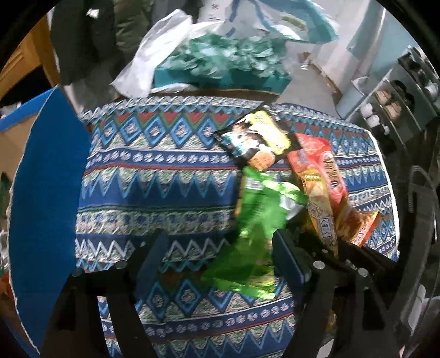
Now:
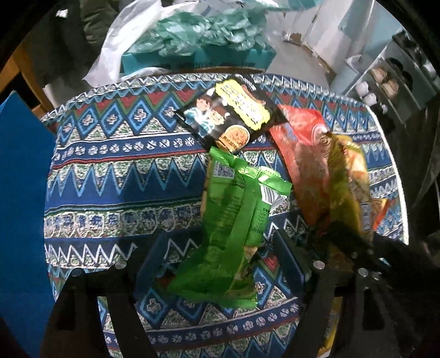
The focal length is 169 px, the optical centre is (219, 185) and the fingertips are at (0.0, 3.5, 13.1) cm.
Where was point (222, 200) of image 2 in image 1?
[252, 205]
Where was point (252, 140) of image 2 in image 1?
[275, 162]
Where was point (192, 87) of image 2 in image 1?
[226, 112]
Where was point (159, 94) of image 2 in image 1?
[198, 115]
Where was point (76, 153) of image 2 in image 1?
[121, 157]
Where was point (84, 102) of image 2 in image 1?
[125, 110]
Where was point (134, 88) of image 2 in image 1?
[174, 105]
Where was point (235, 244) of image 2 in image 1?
[261, 240]
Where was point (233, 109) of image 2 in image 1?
[261, 136]
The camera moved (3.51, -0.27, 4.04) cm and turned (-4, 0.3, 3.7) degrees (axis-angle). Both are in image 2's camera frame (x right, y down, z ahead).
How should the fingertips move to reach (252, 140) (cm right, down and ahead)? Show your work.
Match in image 1: (275, 162)
Lens distortion: too large to triangulate
Depth by eye ≈ 16.8 cm
Right of the camera ≈ 3.4 cm
Down from the camera ≈ -4.6 cm
From the fingertips = (right, down, depth) - fingertips = (3.4, -4.6, 16.8) - (0.0, 3.5, 13.1) = (3.4, -8.1, 3.7) cm
Would closing now pinch that exact spot? no
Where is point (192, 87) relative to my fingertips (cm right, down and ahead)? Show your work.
Match in image 1: (226, 112)
Lens distortion: too large to triangulate
Depth by eye ≈ 18.2 cm
Right of the camera ≈ -3.3 cm
Down from the camera ≈ -12.1 cm
From the fingertips = (right, down, depth) - fingertips = (-3.3, -12.1, 18.2) - (0.0, 3.5, 13.1) = (-3.3, -15.6, 5.1) cm
Would closing now pinch that exact spot? no
